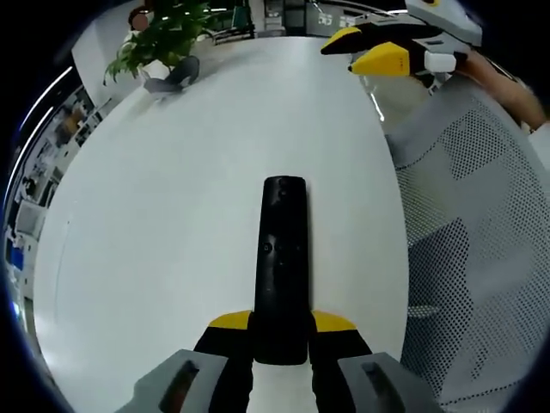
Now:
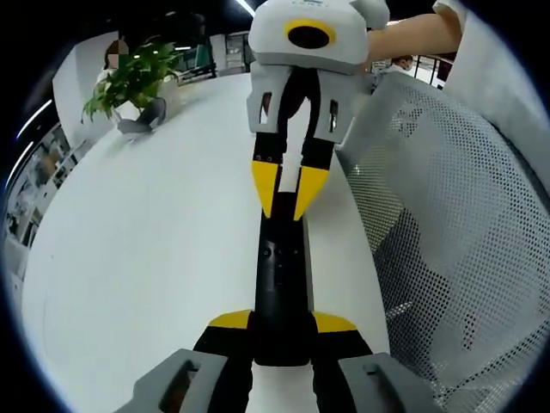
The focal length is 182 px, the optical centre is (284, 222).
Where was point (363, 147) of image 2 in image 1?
[418, 144]
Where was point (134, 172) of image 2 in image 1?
[160, 134]
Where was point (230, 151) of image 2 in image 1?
[271, 120]
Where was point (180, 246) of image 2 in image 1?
[208, 227]
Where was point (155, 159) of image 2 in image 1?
[185, 121]
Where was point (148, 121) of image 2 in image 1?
[178, 80]
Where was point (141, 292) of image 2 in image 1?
[162, 273]
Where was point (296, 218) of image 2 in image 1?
moved
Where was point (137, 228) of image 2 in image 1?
[160, 200]
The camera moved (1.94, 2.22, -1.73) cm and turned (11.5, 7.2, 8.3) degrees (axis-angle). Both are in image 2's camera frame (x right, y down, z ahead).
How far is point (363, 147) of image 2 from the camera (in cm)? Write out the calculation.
Match in image 1: (418, 144)
Lens distortion: too large to triangulate
Depth ~ 21.3 cm
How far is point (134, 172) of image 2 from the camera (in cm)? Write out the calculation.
Match in image 1: (160, 134)
Lens distortion: too large to triangulate
Depth ~ 24.3 cm
